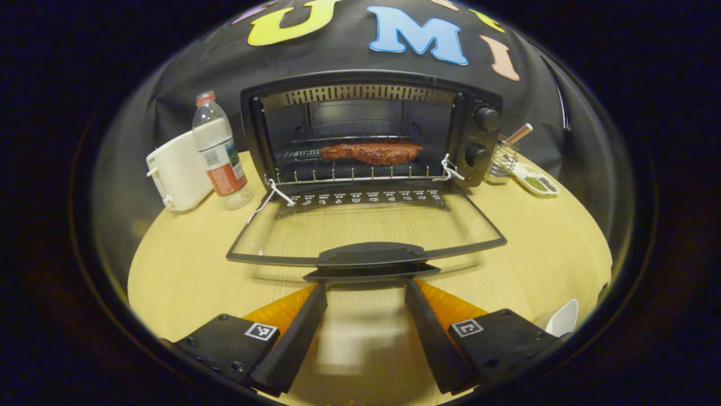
how far is pixel column 313, row 327 from the bottle near column 218, row 152 in real life
Answer in cm. Answer in a sentence. -> The straight-line distance between the bottle near column 218, row 152 and pixel column 313, row 327 is 25.6 cm.
At what distance from the camera does pixel column 233, row 178 appear? Answer in cm. Answer in a sentence. -> From the viewpoint of this photo, pixel column 233, row 178 is 21.7 cm away.
Could you estimate how far the bottle near column 218, row 152 is from the camera? Answer in cm. Answer in a sentence. -> Relative to the camera, the bottle near column 218, row 152 sits at a depth of 18.1 cm.
In this picture, how far from the camera is pixel column 390, row 257? Answer in cm. Answer in a sentence. -> Relative to the camera, pixel column 390, row 257 sits at a depth of 12.6 cm.
Distance between pixel column 395, row 84 and pixel column 233, row 178 please
Answer in cm. Answer in a sentence. -> The 3D distance between pixel column 395, row 84 and pixel column 233, row 178 comes to 25.7 cm.
Can you estimate how far pixel column 489, row 193 is from pixel column 390, row 257? Answer in cm. Answer in a sentence. -> Pixel column 390, row 257 and pixel column 489, row 193 are 23.7 cm apart.
